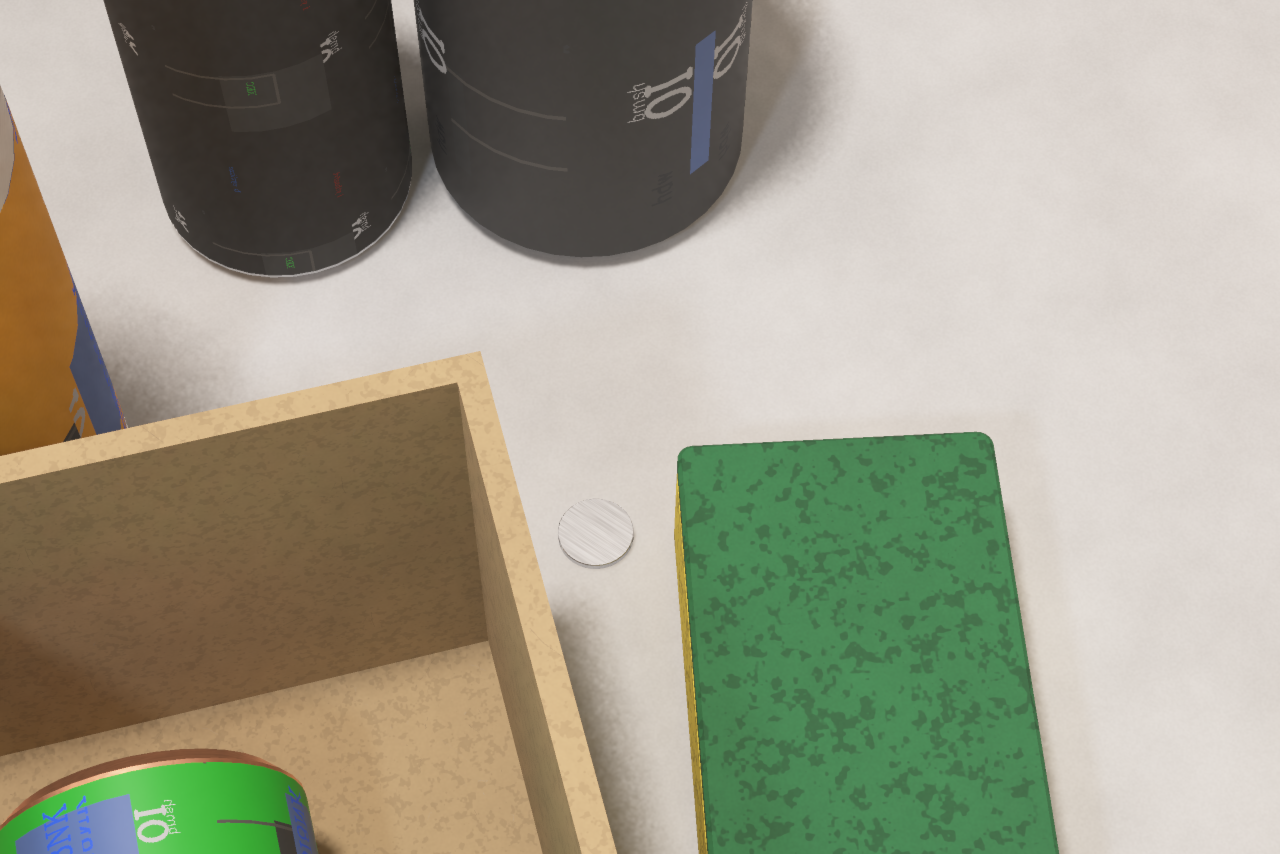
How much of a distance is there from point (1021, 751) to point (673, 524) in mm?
112

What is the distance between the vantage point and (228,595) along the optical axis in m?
0.48

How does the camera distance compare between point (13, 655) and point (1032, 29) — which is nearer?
point (13, 655)

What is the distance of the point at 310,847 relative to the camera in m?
0.47

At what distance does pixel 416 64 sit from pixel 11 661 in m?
0.22

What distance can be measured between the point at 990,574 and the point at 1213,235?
0.15 meters

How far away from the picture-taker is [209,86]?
20.40 inches

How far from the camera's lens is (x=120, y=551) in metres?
0.46

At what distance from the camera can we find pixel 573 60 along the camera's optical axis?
0.52 m

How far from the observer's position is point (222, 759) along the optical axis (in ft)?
1.50

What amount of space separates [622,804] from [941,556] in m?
0.09

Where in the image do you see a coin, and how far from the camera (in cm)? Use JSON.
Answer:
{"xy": [595, 533], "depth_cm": 55.0}

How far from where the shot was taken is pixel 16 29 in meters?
0.63

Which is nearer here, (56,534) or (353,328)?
(56,534)

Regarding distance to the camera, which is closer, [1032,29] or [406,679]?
[406,679]

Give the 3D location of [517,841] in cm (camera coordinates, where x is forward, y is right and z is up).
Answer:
(51.0, -2.7, -9.3)

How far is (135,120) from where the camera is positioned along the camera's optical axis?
615 millimetres

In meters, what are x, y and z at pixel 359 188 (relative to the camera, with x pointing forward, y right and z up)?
(0.567, -0.070, 0.059)
